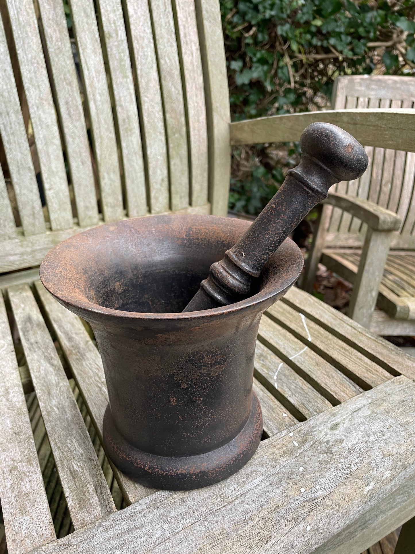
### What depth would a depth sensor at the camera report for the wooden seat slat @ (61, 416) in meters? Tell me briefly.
Around 0.586 m.

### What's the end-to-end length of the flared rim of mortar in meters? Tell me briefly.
0.195 m, roughly.

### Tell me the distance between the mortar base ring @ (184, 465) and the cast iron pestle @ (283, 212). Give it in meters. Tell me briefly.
That's roughly 0.231 m.

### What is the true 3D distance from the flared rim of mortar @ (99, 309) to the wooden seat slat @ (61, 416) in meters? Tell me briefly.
Roughly 0.228 m in a straight line.

